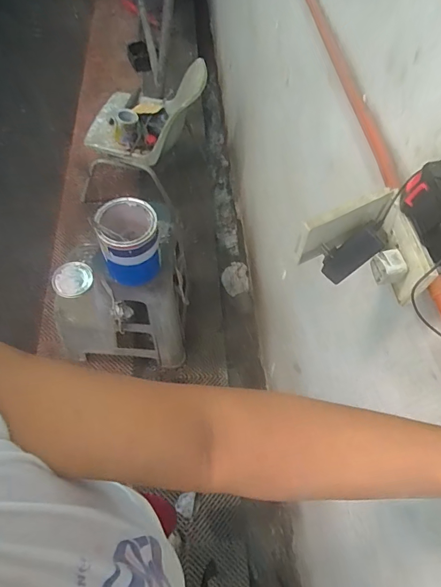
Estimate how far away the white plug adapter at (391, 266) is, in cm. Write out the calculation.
Edge pixels: (372, 272), (405, 261)
Actual size ≈ 4.5 cm
Size in the image = √((405 − 372)² + (272 − 261)²) = 35 px
Focal length ≈ 390 px
Distance = focal length × actual size ÷ size in the image = 390 × 4.5 ÷ 35 = 50.1 cm
